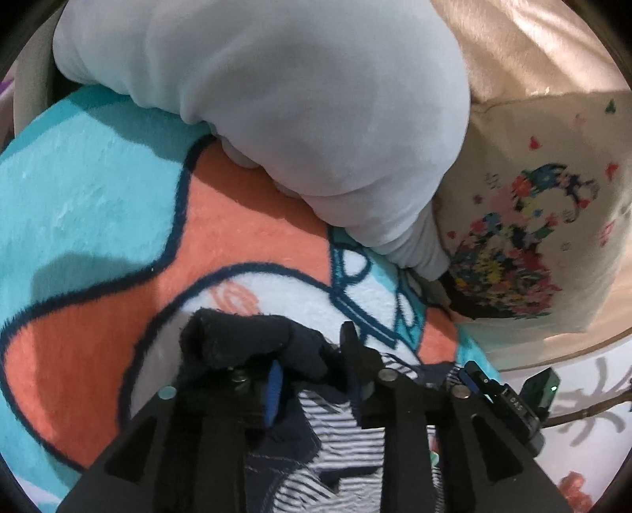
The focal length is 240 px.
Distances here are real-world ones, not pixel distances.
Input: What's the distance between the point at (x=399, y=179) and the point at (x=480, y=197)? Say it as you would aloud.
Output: Ninety-one millimetres
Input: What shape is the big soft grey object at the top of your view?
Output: It is plump and rounded, tapering to a narrow end at the lower right.
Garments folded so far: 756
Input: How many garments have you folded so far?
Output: 756 garments
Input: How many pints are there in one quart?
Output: Two pints
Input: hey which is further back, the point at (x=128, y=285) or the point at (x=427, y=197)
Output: The point at (x=427, y=197)
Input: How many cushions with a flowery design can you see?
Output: I can see one cushion with a flowery design.
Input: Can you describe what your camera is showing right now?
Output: My black gripper is over some dark and striped fabric, with a bright turquoise and orange cartoon blanket, a plump grey soft object and a cream cushion with a flowery design around it.
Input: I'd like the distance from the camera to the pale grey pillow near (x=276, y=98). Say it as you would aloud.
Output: Eighty-eight millimetres
